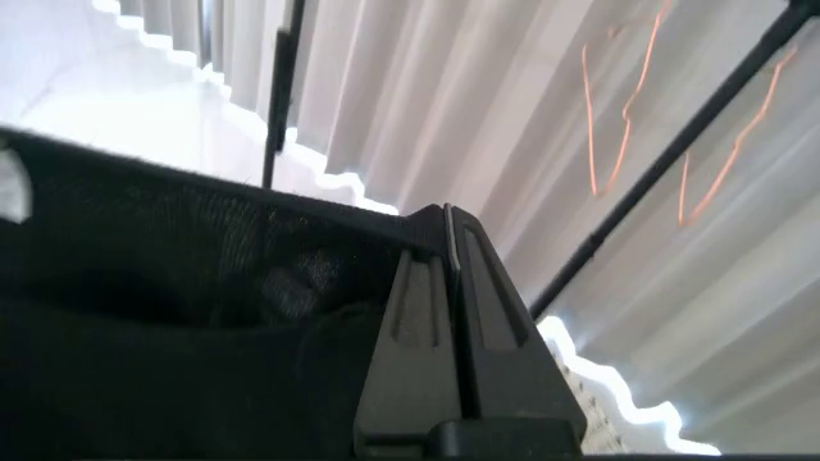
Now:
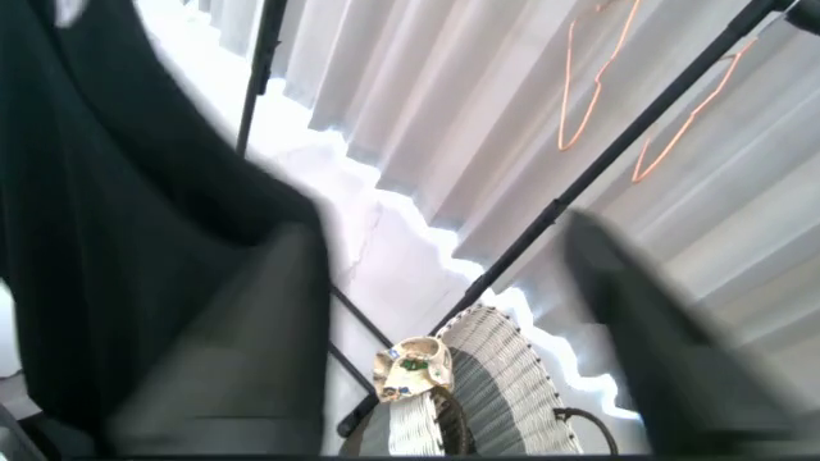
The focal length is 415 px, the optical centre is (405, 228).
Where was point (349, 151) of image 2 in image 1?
[366, 193]
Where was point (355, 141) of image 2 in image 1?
[371, 183]
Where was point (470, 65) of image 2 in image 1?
[481, 96]
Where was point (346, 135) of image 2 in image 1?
[362, 176]
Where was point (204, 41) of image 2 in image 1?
[218, 100]
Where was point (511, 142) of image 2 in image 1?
[533, 168]
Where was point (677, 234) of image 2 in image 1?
[724, 249]
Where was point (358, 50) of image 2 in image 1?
[367, 93]
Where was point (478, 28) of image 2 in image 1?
[485, 59]
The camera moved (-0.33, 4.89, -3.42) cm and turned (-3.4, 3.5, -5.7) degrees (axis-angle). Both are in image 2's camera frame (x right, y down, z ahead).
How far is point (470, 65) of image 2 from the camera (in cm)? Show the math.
Match in image 1: (481, 96)
Lens distortion: small
With the camera's turn undone = (481, 96) rotated by (3.4, -3.5, 5.7) degrees = (470, 77)
Disparity in y = 77 − 65 = 12 px
Pixels from centre = 77 − 228 = -151 px
Depth = (focal length × move down − pixels from centre × move ahead) / disparity = (415 × 4.89 − (-151) × (-3.42)) / 12 = (2029.35 − 516.42) / 12 = 1512.93 / 12 = 126.1 cm
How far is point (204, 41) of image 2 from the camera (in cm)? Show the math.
Match in image 1: (218, 100)
Lens distortion: small
With the camera's turn undone = (218, 100) rotated by (3.4, -3.5, 5.7) degrees = (198, 48)
Disparity in y = 48 − 41 = 7 px, too small to triangulate
Estimated depth ≈ 174.4 cm
